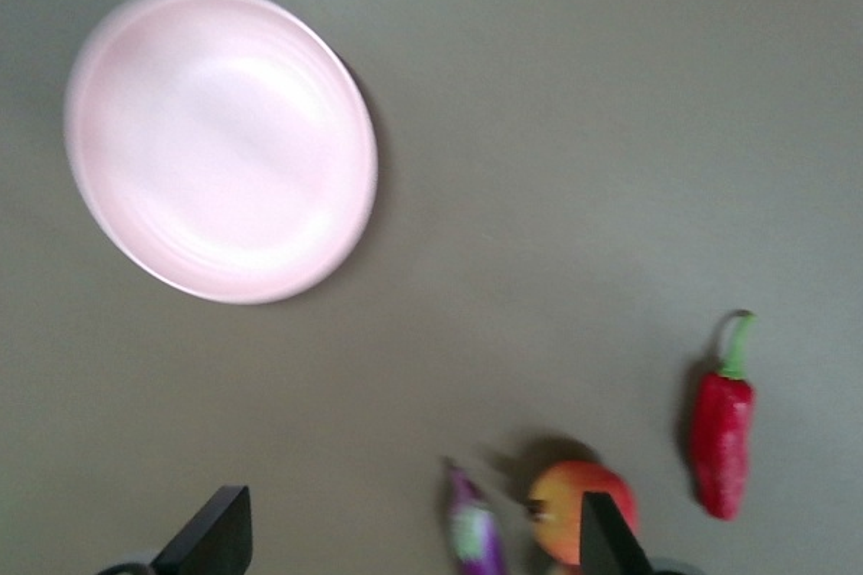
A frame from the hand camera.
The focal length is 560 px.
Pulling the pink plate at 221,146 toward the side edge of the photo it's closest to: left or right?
left

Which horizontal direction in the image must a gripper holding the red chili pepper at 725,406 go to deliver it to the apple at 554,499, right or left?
left

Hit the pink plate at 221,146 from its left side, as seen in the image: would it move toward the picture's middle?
yes

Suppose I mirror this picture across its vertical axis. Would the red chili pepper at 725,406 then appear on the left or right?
left

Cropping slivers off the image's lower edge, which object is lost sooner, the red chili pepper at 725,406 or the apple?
the apple

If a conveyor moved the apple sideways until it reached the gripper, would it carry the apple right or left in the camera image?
left

